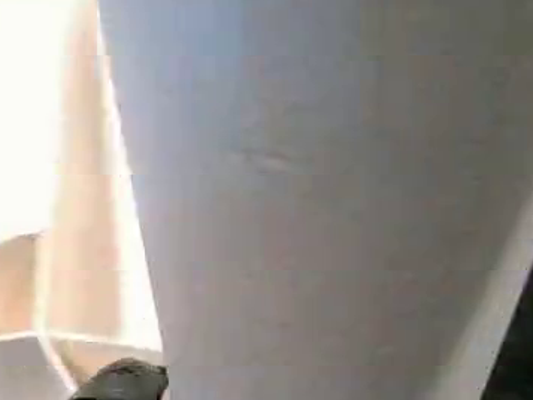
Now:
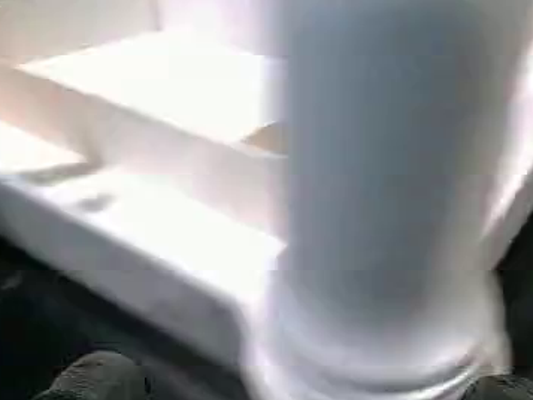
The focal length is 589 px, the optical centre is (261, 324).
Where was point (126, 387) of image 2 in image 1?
on the gripper
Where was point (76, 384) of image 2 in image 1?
on the gripper
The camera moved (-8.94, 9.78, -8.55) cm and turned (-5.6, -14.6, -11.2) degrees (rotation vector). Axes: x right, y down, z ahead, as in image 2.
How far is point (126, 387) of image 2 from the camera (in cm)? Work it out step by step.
In image 1: it moves with the camera, so can't triangulate
Depth ≈ 8.8 cm
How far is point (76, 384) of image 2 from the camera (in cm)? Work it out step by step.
In image 1: it moves with the camera, so can't triangulate
Depth ≈ 8.3 cm
